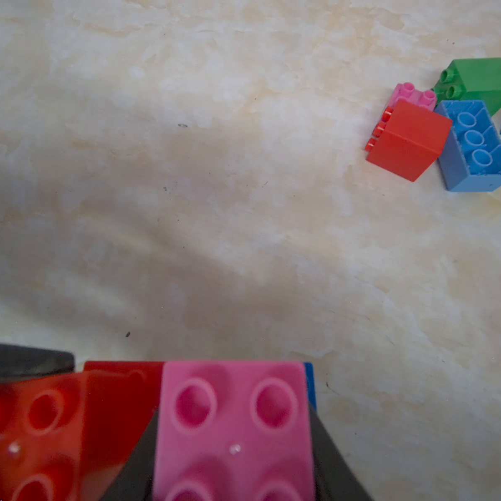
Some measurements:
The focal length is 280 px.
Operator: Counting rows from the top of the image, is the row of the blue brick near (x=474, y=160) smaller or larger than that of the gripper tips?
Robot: smaller
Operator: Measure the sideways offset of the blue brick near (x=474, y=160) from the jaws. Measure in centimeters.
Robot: 16.5 to the right
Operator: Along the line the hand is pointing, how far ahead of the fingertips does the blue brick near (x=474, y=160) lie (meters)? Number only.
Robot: 0.135
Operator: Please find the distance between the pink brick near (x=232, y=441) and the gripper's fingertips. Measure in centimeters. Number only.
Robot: 3.8
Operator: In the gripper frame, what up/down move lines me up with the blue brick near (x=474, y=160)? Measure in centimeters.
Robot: 4.7 up
